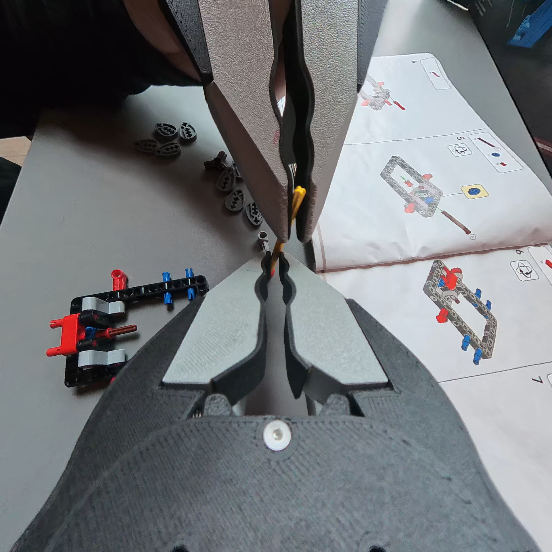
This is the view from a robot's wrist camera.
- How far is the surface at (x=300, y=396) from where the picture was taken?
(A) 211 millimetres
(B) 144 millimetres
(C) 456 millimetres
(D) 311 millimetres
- B
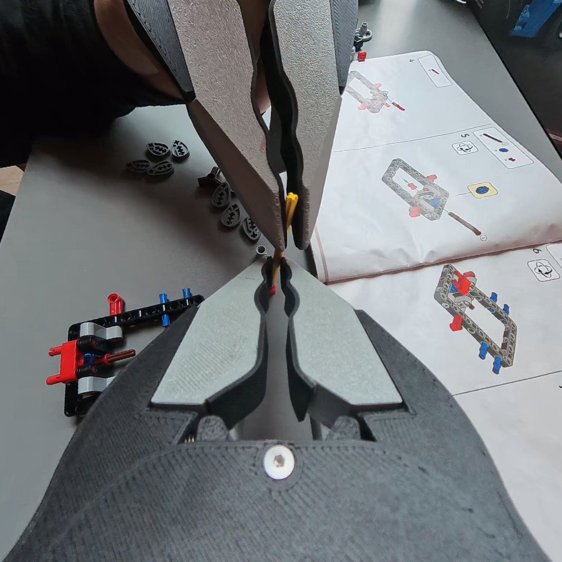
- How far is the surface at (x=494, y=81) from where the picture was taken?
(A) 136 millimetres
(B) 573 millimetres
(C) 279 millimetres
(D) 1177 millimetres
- C
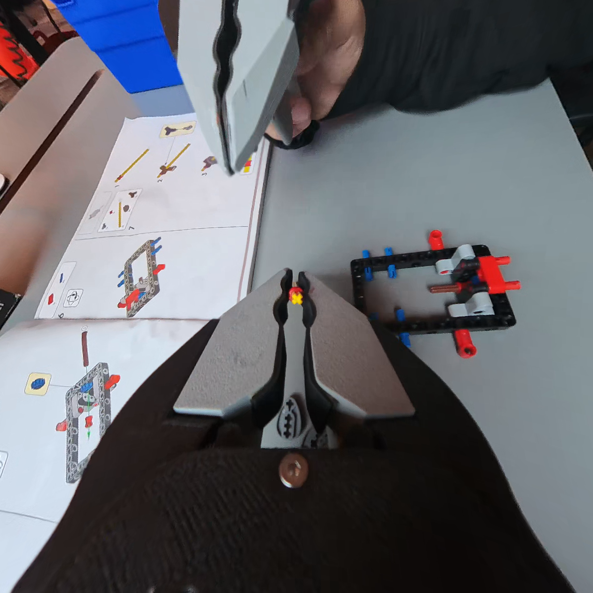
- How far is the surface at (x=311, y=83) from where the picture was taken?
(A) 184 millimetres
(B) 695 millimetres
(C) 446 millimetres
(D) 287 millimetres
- A
